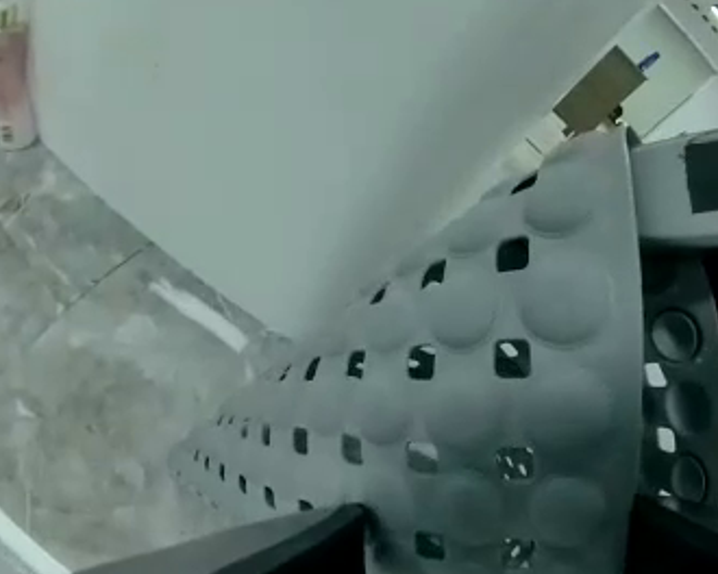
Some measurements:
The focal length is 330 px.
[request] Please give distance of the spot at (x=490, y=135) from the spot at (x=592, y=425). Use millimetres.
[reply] About 196mm.
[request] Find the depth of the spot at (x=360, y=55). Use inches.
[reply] Looks like 7.9in.
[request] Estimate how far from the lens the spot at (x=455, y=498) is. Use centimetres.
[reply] It's roughly 8.0cm from the lens.
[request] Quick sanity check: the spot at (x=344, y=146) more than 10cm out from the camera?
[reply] Yes.
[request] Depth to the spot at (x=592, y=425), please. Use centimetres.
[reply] The spot at (x=592, y=425) sits about 6.2cm away.
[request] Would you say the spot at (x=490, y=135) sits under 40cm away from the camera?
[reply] Yes.
